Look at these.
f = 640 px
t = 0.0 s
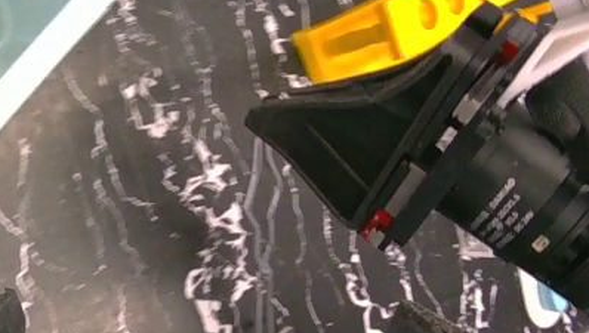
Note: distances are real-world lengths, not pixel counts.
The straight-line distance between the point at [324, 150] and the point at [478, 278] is 368 millimetres.
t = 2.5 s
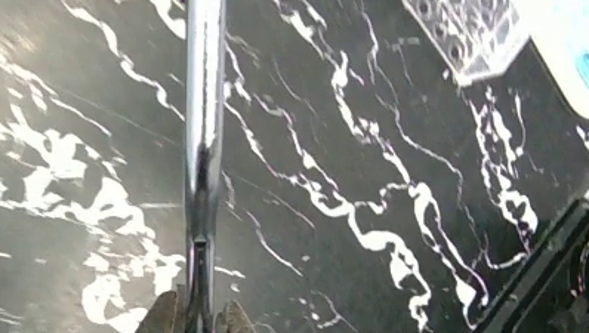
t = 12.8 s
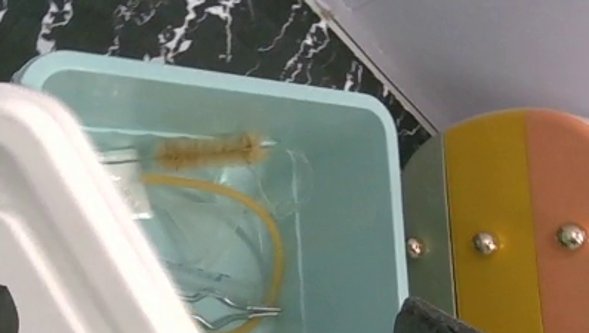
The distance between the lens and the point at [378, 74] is 743 millimetres.
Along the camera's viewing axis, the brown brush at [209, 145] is 503 millimetres out.
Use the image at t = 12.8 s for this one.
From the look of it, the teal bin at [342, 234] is 527 millimetres from the camera.
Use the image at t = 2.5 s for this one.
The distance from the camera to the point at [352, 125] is 408 millimetres.
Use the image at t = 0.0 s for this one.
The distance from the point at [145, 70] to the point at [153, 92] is 15 millimetres.
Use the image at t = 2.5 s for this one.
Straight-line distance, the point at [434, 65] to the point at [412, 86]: 24 millimetres.
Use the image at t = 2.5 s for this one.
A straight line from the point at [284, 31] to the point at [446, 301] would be 211 millimetres long.
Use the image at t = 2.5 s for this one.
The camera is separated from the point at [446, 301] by 445 millimetres.
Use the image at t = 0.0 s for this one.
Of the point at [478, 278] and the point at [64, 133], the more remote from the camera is the point at [478, 278].
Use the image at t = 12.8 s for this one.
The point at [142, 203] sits 503 millimetres from the camera.
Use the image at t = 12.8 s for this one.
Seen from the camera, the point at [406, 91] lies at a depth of 760 millimetres.
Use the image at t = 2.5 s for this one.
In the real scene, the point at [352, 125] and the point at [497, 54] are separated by 130 millimetres, point to point.
